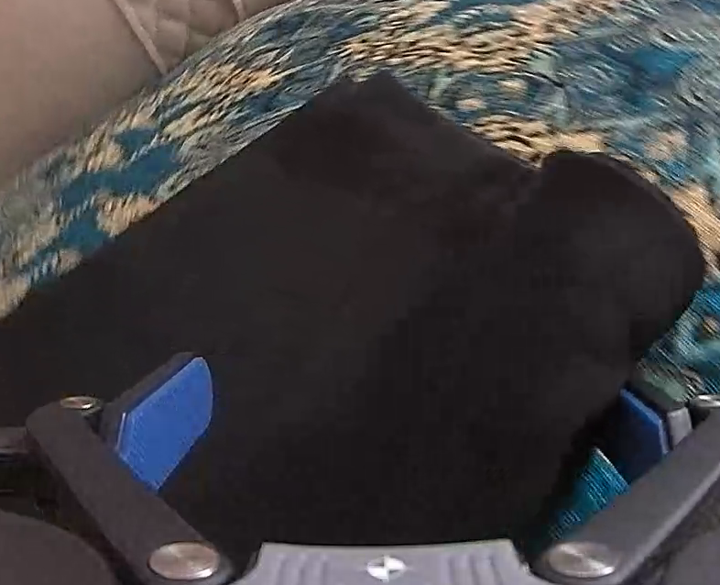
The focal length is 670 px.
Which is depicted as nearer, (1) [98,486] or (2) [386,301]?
(1) [98,486]

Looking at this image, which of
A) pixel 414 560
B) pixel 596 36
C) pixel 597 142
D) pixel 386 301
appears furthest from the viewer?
pixel 596 36

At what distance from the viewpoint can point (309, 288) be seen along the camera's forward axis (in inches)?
6.89

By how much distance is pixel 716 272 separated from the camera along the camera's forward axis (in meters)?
0.16

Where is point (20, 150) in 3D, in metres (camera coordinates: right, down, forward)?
(-0.254, -0.099, 0.466)

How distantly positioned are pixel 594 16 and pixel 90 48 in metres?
0.36

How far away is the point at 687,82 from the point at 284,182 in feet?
0.46

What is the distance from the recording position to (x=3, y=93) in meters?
0.45

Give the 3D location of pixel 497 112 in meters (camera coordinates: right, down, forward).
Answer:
(0.048, -0.062, 0.231)

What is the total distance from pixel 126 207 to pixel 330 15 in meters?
0.17

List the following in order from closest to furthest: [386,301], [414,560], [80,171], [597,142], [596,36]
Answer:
[414,560]
[386,301]
[597,142]
[596,36]
[80,171]

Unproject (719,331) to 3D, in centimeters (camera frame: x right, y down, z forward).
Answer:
(8.6, 1.1, 15.1)

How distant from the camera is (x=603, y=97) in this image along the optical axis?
218mm

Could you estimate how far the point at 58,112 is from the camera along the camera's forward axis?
0.47m

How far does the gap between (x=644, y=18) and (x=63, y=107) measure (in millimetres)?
401

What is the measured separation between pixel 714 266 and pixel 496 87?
0.378 feet

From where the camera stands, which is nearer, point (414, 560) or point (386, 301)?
point (414, 560)

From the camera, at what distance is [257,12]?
494mm

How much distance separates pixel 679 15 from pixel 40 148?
43.4 cm

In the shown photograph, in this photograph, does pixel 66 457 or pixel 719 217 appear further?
pixel 719 217

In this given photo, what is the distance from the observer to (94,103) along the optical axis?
18.62 inches

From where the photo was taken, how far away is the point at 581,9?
26.7cm

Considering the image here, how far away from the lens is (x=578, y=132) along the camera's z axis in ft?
0.69
